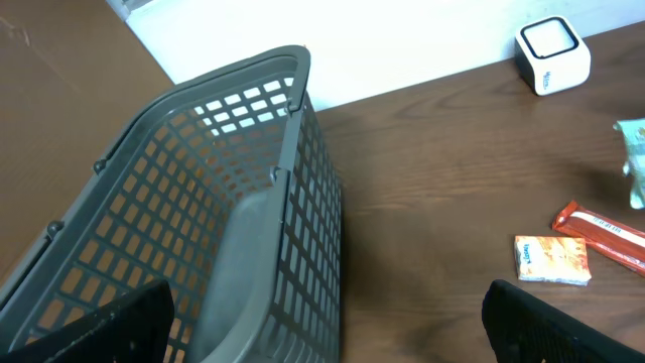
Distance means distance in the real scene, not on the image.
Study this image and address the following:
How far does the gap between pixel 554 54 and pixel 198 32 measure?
2.289 feet

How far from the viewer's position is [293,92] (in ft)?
1.186

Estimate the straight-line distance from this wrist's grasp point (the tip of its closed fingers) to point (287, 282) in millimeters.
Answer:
170

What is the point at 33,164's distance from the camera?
1.558 ft

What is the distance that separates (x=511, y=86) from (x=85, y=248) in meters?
0.743

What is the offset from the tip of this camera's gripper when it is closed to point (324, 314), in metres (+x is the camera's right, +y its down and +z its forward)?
(0.000, 0.110, 0.257)

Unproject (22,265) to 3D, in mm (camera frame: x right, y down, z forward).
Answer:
(-302, 84, 324)

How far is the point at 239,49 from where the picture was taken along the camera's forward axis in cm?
73.1

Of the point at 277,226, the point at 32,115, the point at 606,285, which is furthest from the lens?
the point at 32,115

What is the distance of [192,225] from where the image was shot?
54.4cm

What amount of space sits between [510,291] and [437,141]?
566 millimetres

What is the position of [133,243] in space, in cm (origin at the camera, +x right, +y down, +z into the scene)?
(-25.4, 8.3, 43.1)

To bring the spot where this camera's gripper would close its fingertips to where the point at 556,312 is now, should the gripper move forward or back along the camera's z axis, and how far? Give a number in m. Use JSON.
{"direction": "back", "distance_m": 0.023}

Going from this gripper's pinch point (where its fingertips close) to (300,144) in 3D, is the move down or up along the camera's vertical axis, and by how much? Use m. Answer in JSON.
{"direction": "up", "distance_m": 0.070}

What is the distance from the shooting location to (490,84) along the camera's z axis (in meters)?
0.664

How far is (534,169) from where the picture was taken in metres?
0.501

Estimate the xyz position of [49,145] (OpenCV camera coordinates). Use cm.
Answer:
(-42.5, -5.5, 50.0)

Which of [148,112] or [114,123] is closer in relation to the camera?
[148,112]

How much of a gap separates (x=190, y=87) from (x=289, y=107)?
22.8 centimetres

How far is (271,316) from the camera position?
22.5 cm

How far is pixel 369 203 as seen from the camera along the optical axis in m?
0.580

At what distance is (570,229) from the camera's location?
1.360 feet

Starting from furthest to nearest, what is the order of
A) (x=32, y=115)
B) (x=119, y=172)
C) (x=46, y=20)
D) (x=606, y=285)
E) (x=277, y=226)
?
(x=46, y=20) → (x=32, y=115) → (x=119, y=172) → (x=606, y=285) → (x=277, y=226)

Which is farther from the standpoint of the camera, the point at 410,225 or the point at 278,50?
the point at 410,225

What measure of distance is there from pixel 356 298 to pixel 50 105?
0.563 m

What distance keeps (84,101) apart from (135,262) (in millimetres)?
334
